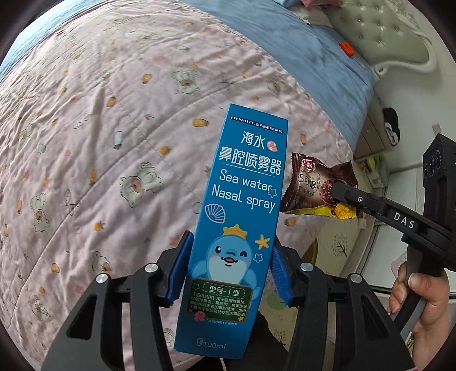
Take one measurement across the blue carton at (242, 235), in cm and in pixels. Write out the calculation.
True size ≈ 4.4 cm
Edge pixels: (197, 225), (273, 242)
Size in the image = √((273 − 197)² + (242 − 225)²) = 78 px
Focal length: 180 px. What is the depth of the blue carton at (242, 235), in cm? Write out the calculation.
Depth = focal length × true size ÷ size in the image = 180 × 4.4 ÷ 78 = 10.2 cm
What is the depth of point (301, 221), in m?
0.274
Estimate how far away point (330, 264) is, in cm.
96.0
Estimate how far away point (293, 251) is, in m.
0.091
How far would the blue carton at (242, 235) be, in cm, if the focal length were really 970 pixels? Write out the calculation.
Depth = focal length × true size ÷ size in the image = 970 × 4.4 ÷ 78 = 54.7 cm
